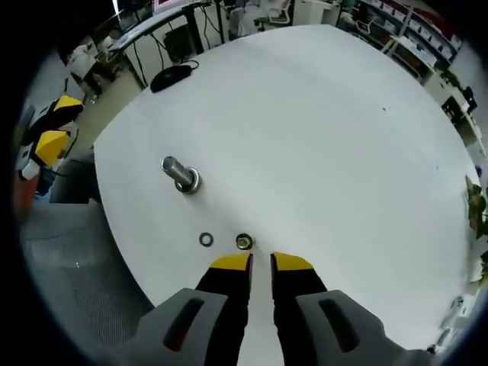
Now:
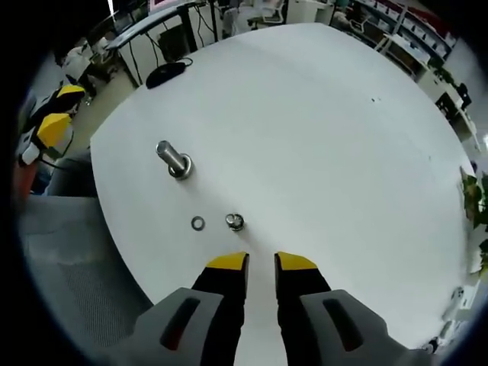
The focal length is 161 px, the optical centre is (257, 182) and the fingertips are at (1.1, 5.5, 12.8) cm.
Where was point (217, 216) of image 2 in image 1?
[225, 232]
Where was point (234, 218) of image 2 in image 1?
[245, 242]
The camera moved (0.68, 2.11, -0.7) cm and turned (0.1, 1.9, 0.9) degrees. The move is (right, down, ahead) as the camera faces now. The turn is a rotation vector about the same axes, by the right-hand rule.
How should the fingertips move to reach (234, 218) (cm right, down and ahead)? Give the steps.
Match in image 1: (245, 242)
Lens distortion: too large to triangulate
Estimated depth ≈ 13.9 cm
Right of the camera = (x − centre x) × depth ÷ focal length = (234 − 257) × 13.9 ÷ 161 = -2.0 cm
Down from the camera = (y − centre y) × depth ÷ focal length = (218 − 182) × 13.9 ÷ 161 = 3.1 cm
Offset = (right, down, depth) − fingertips = (-2.0, 3.1, 13.9) − (1.1, 5.5, 12.8) = (-3.1, -2.4, 1.1) cm
Between the fingers? no
